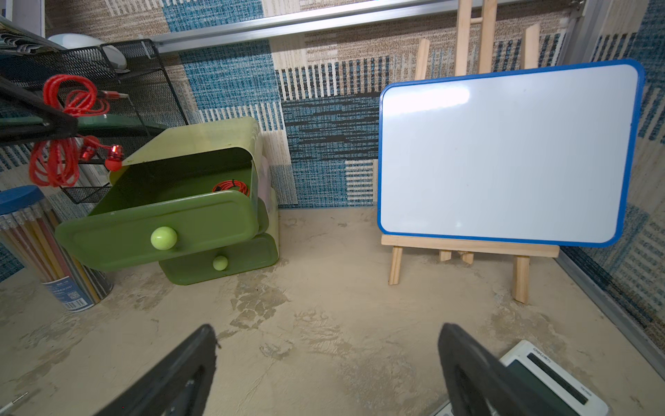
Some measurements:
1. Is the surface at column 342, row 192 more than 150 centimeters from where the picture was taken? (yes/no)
No.
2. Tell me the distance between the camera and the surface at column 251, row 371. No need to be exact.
31 centimeters.
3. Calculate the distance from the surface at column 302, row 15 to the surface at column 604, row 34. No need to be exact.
50 centimeters.
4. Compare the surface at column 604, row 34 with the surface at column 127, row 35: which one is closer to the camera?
The surface at column 604, row 34.
